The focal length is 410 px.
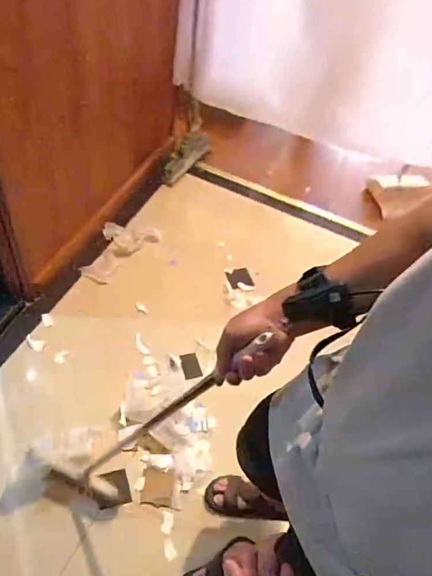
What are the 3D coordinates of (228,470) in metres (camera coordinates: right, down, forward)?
(0.034, 0.567, 1.262)

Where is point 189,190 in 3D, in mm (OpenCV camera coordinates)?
(-142, -458, 2050)

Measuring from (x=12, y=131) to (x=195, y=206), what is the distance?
0.913 m

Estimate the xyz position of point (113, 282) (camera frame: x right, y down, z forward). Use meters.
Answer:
(-0.421, -0.020, 1.637)

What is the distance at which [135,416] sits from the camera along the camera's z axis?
1.308 metres

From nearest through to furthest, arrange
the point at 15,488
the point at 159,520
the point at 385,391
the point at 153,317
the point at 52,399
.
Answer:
the point at 385,391 → the point at 15,488 → the point at 159,520 → the point at 52,399 → the point at 153,317

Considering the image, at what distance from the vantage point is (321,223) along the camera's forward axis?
2.141m

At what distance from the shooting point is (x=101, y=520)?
1092mm

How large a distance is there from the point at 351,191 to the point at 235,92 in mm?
735

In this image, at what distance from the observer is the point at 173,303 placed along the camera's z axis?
1.665m

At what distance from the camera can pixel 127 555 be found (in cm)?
107.5

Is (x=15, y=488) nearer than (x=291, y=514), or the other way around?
(x=291, y=514)

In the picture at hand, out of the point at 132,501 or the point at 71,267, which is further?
the point at 71,267

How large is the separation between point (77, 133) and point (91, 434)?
42.83 inches

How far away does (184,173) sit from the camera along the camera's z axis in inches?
81.56

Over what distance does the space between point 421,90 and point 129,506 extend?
5.076 feet

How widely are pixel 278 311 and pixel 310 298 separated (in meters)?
0.075

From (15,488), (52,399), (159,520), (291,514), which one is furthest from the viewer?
(52,399)

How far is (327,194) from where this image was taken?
214.3 centimetres

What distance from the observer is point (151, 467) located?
122.8 cm

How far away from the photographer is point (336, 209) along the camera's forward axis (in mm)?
2150

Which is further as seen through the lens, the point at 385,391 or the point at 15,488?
the point at 15,488

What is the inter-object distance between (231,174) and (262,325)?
165.7 centimetres
